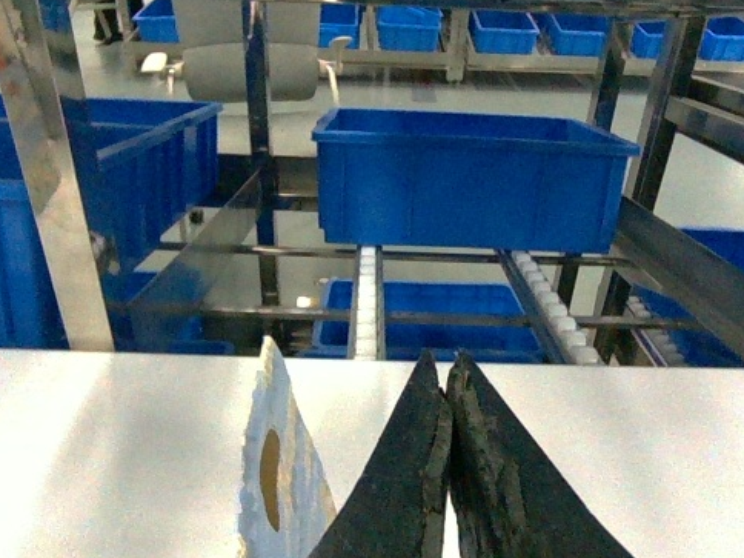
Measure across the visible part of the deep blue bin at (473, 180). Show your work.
Real size ≈ 43.5 cm
Opposite edges: (320, 174), (619, 186)
Size in the image = √((619 − 320)² + (186 − 174)²) = 299 px
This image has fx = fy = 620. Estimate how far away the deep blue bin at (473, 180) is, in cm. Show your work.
Distance = focal length × real size ÷ size in the image = 620 × 43.5 ÷ 299 = 90.2 cm
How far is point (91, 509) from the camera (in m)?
0.380
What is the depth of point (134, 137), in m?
0.831
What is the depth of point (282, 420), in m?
0.270
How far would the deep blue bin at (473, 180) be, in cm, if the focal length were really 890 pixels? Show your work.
Distance = focal length × real size ÷ size in the image = 890 × 43.5 ÷ 299 = 129.5 cm
